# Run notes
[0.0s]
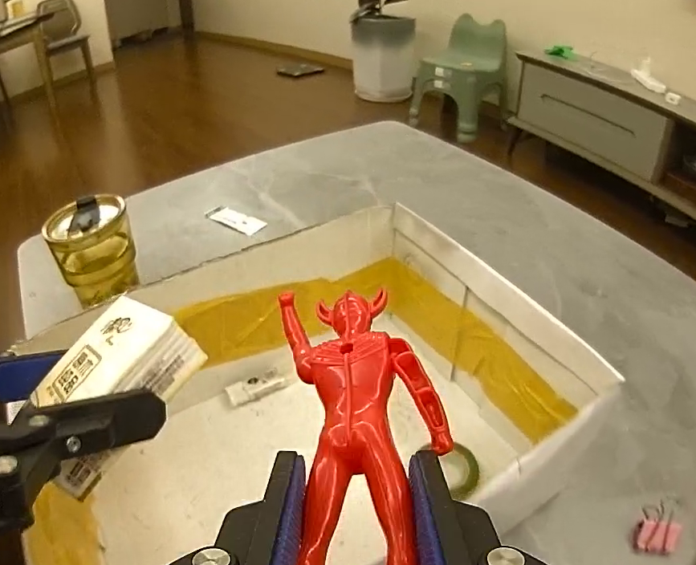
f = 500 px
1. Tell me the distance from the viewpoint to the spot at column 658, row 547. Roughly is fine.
26 centimetres.
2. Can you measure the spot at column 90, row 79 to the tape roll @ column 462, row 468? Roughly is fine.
452 centimetres.
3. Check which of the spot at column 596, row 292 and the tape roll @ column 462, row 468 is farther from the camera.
The spot at column 596, row 292.
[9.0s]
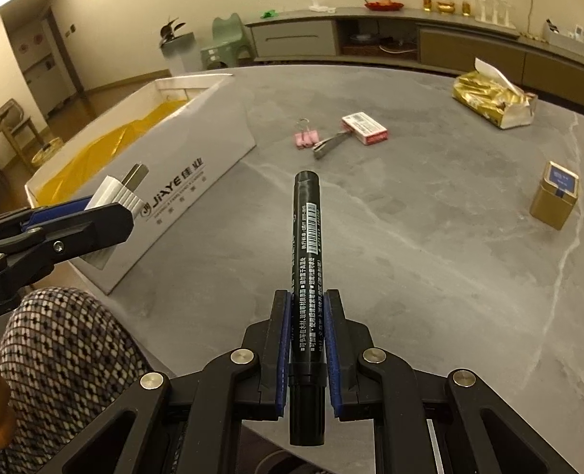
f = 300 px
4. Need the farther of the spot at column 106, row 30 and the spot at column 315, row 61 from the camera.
The spot at column 106, row 30.
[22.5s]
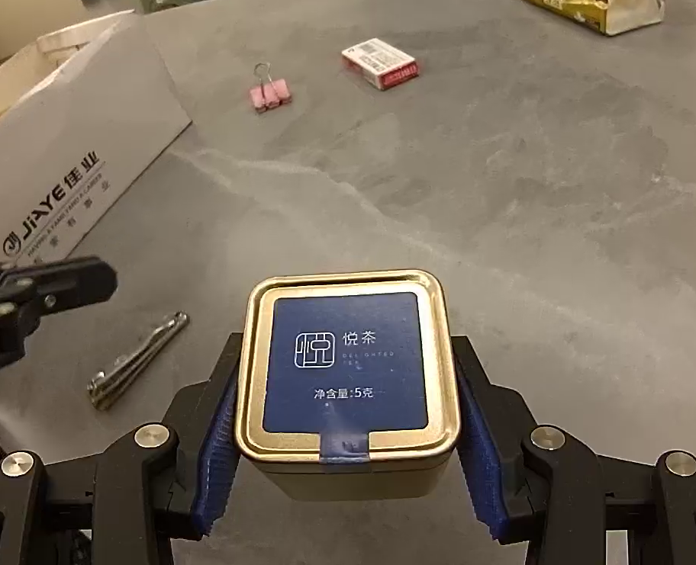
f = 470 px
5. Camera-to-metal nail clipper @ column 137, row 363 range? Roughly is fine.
24 centimetres.
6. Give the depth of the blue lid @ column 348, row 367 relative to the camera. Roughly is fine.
10 centimetres.
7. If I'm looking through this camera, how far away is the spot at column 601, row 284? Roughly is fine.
21 centimetres.
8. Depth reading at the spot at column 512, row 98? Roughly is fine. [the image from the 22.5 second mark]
31 centimetres.
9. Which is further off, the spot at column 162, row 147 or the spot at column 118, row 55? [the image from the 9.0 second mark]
The spot at column 118, row 55.
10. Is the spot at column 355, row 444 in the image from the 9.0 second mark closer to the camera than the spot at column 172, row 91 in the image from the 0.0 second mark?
Yep.
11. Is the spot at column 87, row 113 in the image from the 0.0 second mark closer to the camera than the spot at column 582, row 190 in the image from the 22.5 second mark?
Nope.
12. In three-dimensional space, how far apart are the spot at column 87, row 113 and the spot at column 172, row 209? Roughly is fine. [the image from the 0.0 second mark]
289 centimetres.
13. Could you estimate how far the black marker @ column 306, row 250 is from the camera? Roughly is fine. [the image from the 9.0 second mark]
13 centimetres.
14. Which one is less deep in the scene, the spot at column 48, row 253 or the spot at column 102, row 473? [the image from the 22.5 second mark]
The spot at column 102, row 473.
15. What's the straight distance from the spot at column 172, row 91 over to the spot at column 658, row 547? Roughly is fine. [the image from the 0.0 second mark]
342 centimetres.
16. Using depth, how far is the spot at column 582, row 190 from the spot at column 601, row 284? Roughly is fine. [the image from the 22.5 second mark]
7 centimetres.
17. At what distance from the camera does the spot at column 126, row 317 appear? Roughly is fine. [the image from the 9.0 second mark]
28 centimetres.
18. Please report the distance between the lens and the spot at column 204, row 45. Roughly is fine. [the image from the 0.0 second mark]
437 centimetres.
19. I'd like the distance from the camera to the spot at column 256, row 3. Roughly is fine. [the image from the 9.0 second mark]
169 centimetres.
